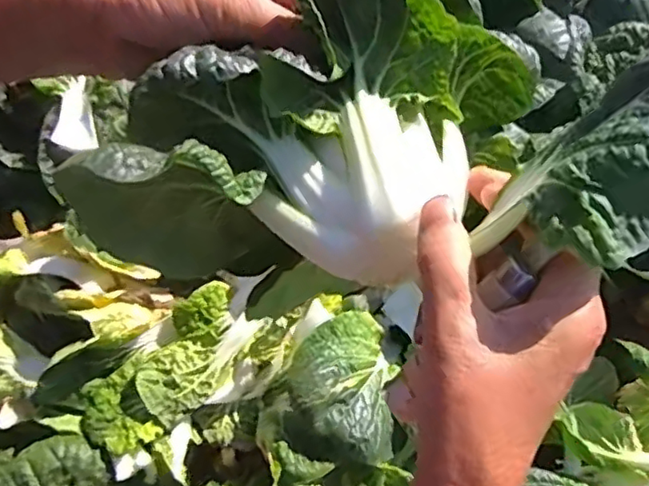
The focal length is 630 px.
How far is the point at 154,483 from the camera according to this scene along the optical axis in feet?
1.95

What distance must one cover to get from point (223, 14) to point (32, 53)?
8.6cm

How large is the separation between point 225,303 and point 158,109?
37.1cm

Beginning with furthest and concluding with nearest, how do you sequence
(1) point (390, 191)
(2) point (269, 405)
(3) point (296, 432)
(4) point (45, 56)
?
(2) point (269, 405) > (3) point (296, 432) > (4) point (45, 56) > (1) point (390, 191)

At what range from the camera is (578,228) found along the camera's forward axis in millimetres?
207

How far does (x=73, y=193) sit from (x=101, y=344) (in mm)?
318

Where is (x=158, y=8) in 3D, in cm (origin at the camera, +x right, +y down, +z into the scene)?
(-7.0, -9.9, 27.4)

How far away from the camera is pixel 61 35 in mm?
281

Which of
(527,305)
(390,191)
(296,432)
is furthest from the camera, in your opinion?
(296,432)

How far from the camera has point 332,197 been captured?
27.0 centimetres

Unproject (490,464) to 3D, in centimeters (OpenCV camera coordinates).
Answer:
(6.0, 8.0, 22.1)

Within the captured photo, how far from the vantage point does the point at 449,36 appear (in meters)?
0.26

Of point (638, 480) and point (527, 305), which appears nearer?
point (527, 305)

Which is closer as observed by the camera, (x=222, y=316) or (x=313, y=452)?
(x=313, y=452)

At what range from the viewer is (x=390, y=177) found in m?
0.26

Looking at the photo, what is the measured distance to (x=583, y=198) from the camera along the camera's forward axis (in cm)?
20.8

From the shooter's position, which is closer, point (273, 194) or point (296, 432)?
point (273, 194)

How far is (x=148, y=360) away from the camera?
626 mm

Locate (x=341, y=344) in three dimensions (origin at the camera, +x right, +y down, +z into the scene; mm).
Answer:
(16, 94, 579)

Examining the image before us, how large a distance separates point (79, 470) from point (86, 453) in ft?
0.05

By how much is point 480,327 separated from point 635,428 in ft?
1.49

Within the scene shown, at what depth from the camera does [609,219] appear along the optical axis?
0.21 metres

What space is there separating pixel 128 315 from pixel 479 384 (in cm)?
44.5
